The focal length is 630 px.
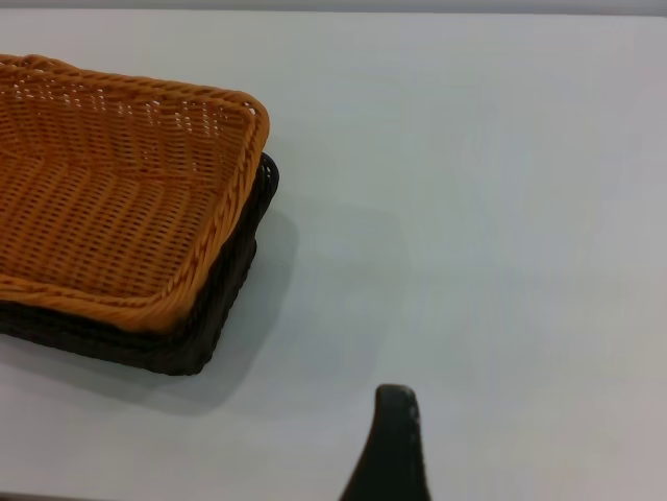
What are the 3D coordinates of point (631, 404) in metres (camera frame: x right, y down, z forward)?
(0.224, 0.110, 0.474)

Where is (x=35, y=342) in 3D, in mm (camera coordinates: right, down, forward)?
(-235, 70, 515)

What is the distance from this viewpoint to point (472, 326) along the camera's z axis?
0.514m

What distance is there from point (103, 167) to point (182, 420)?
23.3cm

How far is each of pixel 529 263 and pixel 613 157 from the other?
150 mm

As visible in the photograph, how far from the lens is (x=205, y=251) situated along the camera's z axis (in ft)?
1.325

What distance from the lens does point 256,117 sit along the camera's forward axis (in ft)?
1.520

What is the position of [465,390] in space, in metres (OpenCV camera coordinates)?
(0.105, 0.103, 0.485)

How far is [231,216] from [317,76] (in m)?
0.316

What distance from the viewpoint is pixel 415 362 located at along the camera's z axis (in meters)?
0.500

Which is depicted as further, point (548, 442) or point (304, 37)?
point (304, 37)

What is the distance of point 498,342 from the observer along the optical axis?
1.658 feet

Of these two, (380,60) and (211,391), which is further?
(380,60)

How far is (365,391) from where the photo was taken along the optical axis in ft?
1.604

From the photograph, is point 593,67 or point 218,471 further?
point 593,67

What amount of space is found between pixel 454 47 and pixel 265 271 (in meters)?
0.341

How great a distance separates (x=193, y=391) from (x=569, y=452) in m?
0.282

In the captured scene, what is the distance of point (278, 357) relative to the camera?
1.669 feet

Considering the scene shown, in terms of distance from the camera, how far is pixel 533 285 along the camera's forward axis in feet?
1.746

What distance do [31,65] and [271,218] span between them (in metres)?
0.232

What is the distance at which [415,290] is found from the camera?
53.5 cm
